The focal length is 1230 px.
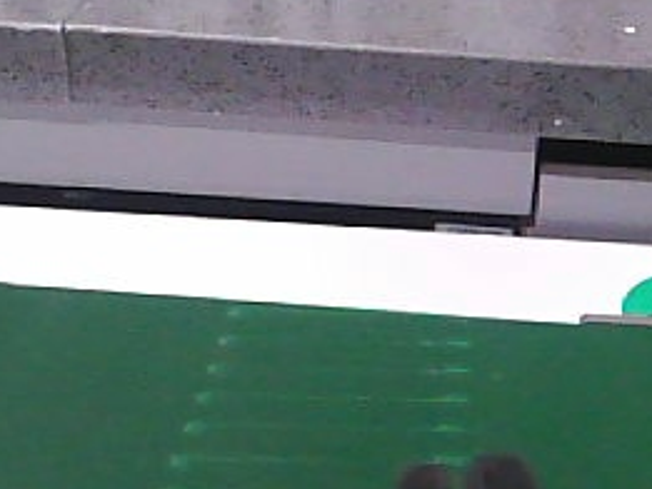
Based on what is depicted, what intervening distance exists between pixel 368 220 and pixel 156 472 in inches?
11.54

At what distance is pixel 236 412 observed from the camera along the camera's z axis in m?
0.364

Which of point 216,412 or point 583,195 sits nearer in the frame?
point 216,412

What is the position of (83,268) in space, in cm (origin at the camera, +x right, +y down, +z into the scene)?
(-10.9, 1.1, 57.7)

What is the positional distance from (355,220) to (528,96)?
113 millimetres

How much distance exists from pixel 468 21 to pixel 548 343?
24.7 cm

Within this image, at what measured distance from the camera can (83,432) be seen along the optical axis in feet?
1.171

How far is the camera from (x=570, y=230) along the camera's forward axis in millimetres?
604

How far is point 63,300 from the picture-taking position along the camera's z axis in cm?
41.6

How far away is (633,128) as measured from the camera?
559 millimetres

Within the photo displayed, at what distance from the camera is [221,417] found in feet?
1.187

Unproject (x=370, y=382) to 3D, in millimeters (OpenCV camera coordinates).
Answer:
(14, 42, 375)

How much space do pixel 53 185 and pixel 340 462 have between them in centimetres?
33.0

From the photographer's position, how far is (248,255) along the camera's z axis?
0.584 metres

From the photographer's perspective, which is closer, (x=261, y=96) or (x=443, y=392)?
(x=443, y=392)

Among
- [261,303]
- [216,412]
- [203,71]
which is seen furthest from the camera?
[203,71]

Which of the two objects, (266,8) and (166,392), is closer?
(166,392)

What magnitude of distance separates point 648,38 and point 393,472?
12.52 inches

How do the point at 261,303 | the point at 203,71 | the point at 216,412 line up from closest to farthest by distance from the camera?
the point at 216,412 → the point at 261,303 → the point at 203,71

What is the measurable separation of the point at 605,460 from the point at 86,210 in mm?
364

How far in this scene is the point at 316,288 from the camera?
0.559 metres

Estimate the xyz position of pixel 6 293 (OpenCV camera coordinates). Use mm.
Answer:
(-104, 16, 420)

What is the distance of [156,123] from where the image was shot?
0.599 metres
